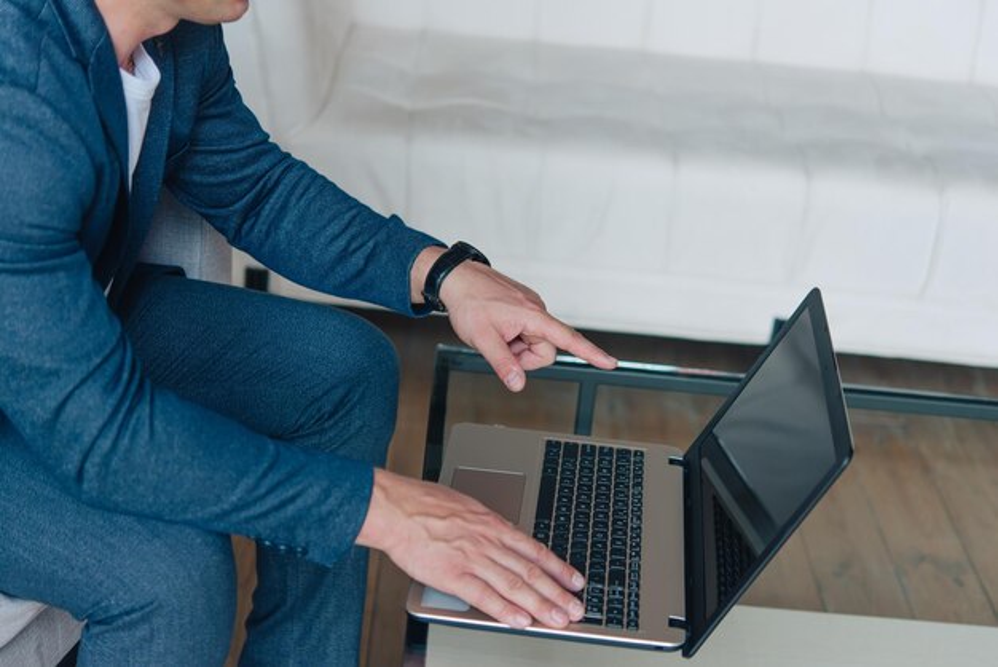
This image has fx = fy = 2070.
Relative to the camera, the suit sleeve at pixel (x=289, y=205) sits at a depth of 208.6 centimeters.
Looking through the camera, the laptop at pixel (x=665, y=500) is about 192.1 centimeters away.
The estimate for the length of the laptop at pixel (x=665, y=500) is 42.7 centimeters.
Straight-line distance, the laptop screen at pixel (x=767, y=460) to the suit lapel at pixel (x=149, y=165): 61.7 centimeters.
